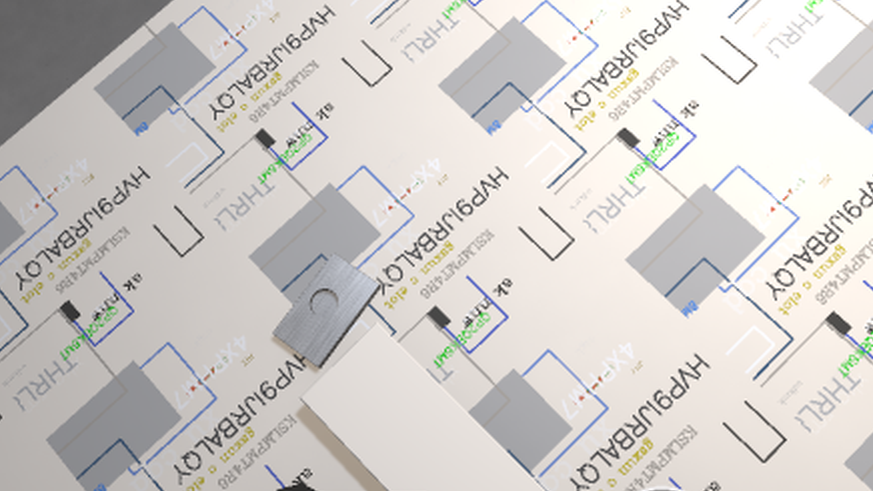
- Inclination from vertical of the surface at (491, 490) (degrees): 90
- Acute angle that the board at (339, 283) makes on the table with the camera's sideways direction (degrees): 54
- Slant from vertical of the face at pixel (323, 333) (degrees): 90
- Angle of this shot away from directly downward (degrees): 17
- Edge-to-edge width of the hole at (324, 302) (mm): 20
